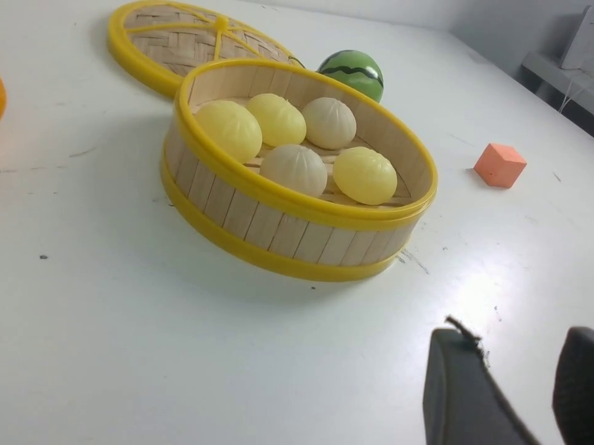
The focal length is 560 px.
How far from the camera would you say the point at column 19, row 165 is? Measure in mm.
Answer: about 392mm
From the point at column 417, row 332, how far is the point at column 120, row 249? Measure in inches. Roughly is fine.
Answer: about 8in
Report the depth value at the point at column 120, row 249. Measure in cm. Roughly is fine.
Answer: about 37cm
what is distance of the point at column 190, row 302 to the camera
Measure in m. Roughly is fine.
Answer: about 0.35m
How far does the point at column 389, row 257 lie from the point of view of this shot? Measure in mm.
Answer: about 438mm
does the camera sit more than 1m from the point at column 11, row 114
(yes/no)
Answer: no
